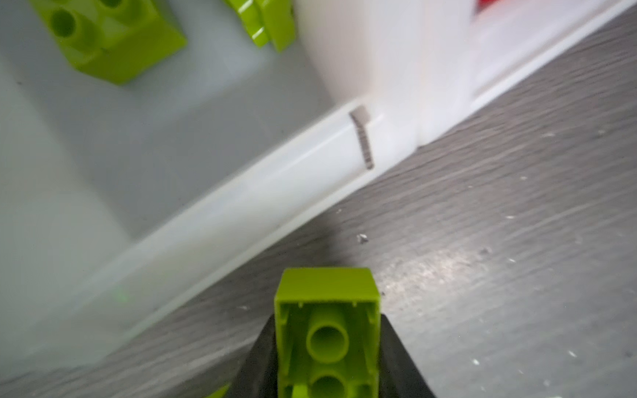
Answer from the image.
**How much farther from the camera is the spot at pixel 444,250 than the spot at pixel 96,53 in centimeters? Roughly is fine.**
About 4 cm.

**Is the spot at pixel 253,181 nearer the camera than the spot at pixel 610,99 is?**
Yep.

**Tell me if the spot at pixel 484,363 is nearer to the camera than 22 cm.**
Yep.

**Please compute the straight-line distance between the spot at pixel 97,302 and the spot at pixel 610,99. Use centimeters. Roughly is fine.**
About 20 cm.

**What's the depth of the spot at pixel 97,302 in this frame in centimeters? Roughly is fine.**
About 7 cm.

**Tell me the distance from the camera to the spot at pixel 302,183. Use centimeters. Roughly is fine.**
About 7 cm.

